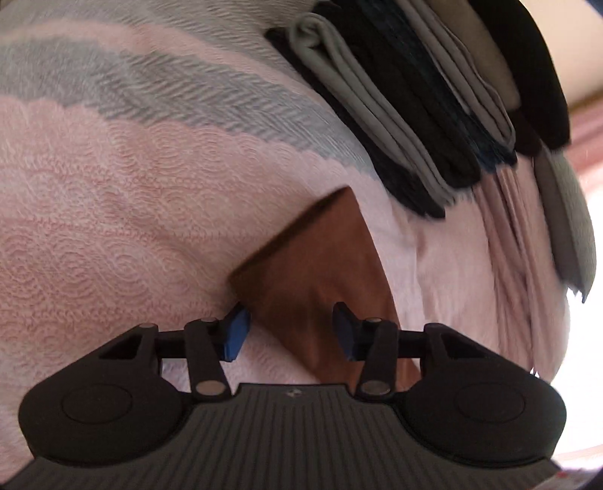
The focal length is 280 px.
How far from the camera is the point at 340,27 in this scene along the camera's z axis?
0.736 ft

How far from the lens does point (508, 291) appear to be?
45.8 cm

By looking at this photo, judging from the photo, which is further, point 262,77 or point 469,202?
point 469,202

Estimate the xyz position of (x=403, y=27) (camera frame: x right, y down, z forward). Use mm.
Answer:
(105, -205, 198)

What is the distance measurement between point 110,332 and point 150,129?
0.404 feet

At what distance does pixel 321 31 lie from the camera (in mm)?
228

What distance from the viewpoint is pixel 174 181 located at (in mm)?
156

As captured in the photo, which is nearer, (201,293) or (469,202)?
(201,293)

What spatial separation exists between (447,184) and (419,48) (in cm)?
15.9

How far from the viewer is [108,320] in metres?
0.114

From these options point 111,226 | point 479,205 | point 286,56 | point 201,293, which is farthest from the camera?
point 479,205

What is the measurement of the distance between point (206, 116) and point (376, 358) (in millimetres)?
183

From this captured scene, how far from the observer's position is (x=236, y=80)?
20.5 centimetres

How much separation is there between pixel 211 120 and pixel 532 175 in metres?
0.683

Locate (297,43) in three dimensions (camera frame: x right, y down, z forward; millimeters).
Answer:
(3, -206, 243)

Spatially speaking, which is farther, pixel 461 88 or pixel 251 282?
pixel 461 88

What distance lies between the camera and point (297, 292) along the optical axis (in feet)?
0.557

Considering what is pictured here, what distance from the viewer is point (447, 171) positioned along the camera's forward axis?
28.4 centimetres

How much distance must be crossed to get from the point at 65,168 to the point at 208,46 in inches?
6.43

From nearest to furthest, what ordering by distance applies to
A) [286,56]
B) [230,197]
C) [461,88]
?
1. [230,197]
2. [461,88]
3. [286,56]

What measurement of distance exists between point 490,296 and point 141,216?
1.905ft

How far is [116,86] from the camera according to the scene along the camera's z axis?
14.4 cm

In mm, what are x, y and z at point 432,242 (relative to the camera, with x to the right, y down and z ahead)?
(191, 1, 356)
